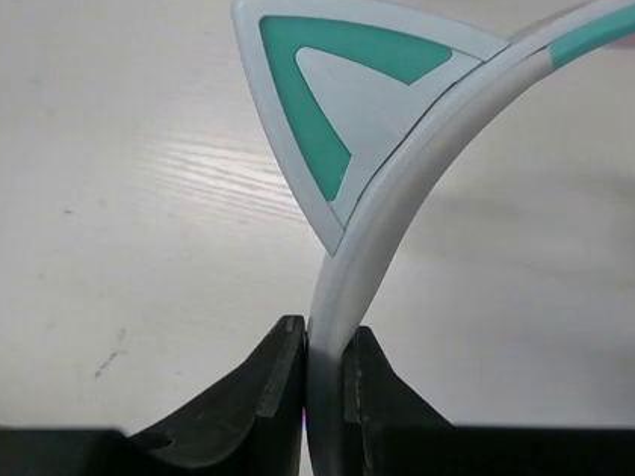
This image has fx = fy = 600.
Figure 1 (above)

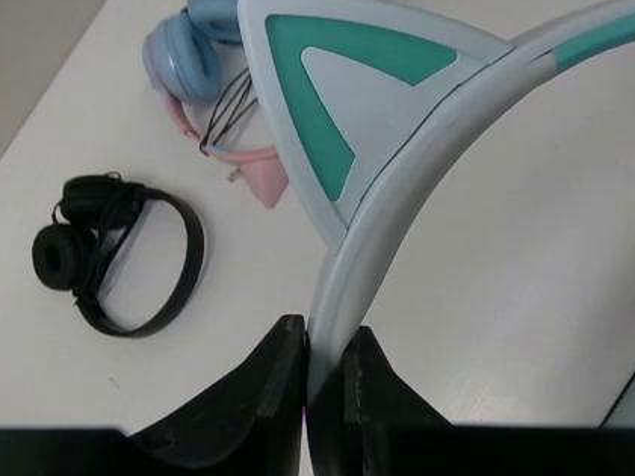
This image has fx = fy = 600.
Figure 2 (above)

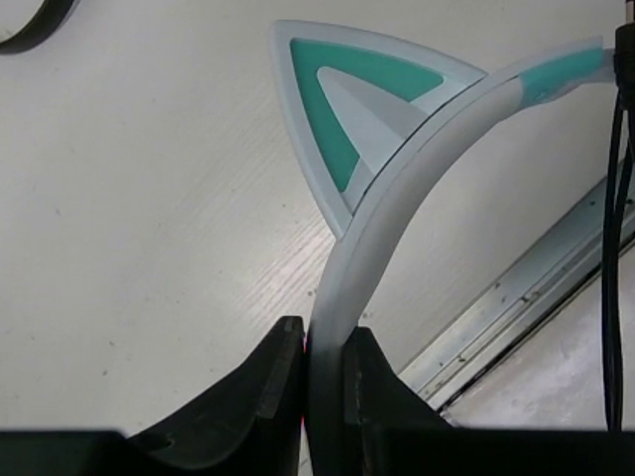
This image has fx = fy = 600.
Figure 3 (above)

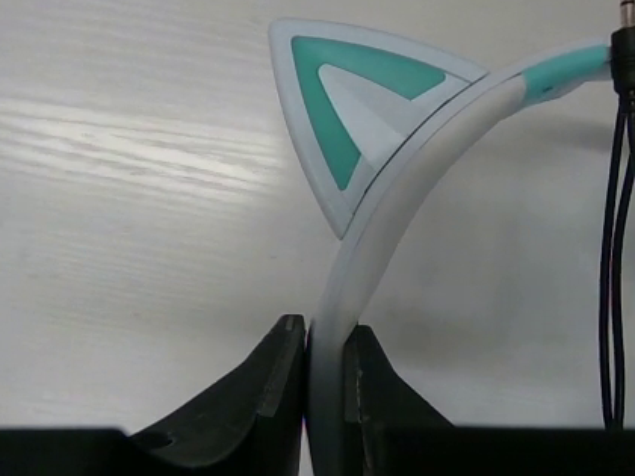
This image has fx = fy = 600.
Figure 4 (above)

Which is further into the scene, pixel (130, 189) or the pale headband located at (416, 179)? pixel (130, 189)
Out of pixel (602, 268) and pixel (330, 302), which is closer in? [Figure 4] pixel (330, 302)
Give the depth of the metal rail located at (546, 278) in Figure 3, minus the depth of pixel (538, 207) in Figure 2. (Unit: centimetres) -7.9
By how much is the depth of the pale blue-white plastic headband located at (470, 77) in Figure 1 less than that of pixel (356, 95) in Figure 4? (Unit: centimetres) 2.9
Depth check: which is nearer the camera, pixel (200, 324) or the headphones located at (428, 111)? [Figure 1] headphones located at (428, 111)
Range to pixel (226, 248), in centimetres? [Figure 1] 40.1
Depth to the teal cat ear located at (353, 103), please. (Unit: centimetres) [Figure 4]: 13.6
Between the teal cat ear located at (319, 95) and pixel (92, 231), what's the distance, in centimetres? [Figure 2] 54.1
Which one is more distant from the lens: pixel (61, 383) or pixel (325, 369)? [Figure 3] pixel (61, 383)
